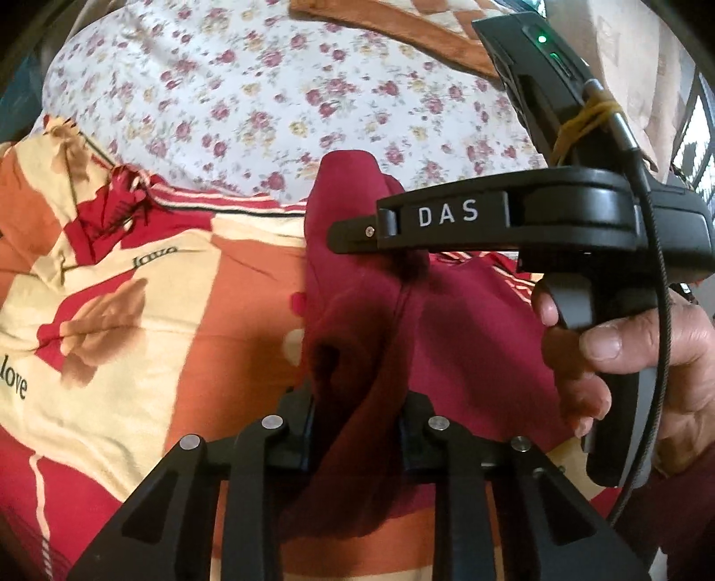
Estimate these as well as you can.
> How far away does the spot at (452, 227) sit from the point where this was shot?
72mm
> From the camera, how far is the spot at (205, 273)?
235mm
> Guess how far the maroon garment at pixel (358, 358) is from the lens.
92mm
